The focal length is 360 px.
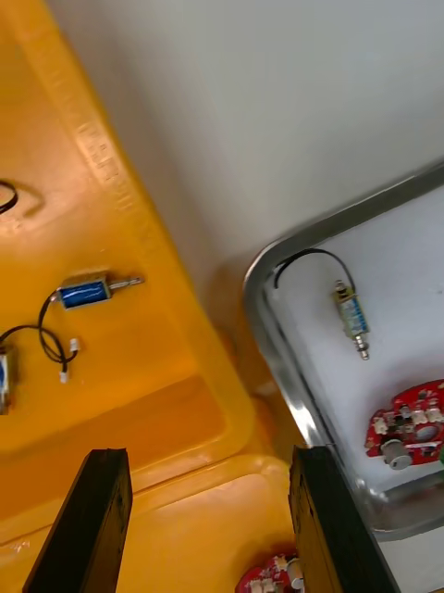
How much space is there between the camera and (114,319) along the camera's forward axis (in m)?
0.246

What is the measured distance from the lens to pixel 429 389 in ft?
0.806

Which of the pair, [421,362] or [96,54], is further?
[421,362]

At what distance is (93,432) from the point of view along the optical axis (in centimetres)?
25.6

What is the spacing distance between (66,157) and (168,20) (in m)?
0.094

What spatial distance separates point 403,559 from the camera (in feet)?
1.071

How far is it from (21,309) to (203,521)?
22.4cm

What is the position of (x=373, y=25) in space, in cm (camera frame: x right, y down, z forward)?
(8.7, -14.3, 19.6)

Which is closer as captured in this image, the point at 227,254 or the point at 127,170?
the point at 127,170

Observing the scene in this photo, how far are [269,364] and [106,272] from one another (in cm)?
12.1

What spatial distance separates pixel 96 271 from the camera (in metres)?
0.235

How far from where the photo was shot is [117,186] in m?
0.159

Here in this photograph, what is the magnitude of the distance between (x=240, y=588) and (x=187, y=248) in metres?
0.298

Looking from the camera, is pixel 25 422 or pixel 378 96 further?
pixel 25 422

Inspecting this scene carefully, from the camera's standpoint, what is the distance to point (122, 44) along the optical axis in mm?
198

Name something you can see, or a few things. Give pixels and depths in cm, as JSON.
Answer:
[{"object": "black lead", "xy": [351, 318], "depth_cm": 22.6}]

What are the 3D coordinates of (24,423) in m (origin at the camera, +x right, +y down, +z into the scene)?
(-0.142, 0.102, 0.270)

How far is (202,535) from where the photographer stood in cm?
30.5
